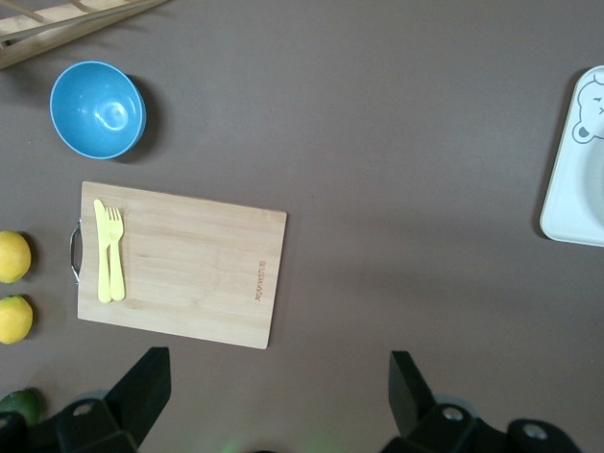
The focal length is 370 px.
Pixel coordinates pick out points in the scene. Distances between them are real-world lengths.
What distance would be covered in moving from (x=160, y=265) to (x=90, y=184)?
16.9 cm

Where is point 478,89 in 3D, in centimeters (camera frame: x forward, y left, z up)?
(56.1, -26.8, 20.7)

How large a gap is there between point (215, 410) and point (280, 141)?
1.611 ft

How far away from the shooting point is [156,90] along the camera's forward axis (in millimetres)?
573

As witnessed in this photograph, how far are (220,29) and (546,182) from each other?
0.557 m

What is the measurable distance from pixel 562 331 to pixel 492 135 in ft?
1.174

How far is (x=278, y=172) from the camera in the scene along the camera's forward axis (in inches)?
23.25

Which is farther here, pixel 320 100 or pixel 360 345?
pixel 360 345

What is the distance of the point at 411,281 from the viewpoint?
2.026 ft

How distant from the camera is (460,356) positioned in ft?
2.097

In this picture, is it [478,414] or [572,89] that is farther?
[478,414]

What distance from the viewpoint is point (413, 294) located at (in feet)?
2.039

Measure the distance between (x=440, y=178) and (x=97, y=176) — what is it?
21.59 inches

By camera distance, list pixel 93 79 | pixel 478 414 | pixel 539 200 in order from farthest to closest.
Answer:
pixel 478 414 > pixel 539 200 > pixel 93 79

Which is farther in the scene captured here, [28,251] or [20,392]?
[20,392]

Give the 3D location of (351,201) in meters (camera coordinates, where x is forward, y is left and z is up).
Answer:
(0.596, -0.080, 0.040)

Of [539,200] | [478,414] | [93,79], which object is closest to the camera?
[93,79]

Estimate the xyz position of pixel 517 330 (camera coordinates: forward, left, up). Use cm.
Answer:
(62.8, -36.8, -17.8)

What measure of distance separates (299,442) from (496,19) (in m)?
0.773

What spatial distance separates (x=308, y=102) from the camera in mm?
570

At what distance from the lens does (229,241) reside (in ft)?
1.970

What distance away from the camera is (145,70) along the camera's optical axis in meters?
0.568

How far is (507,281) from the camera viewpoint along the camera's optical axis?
2.013ft
